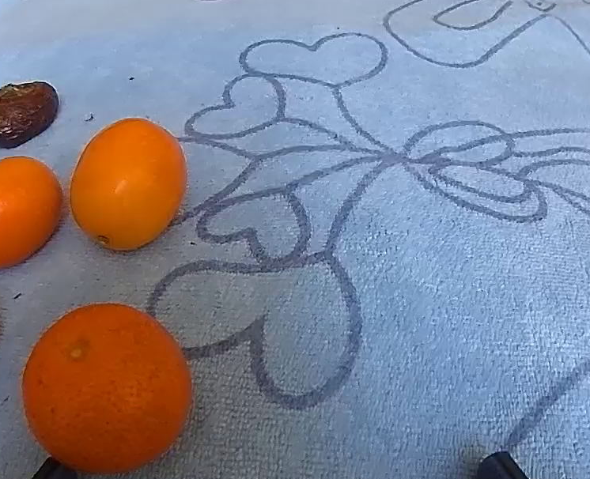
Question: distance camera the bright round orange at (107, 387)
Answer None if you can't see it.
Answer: about 3.5 inches

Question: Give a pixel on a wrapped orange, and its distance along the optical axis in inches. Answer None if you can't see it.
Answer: None

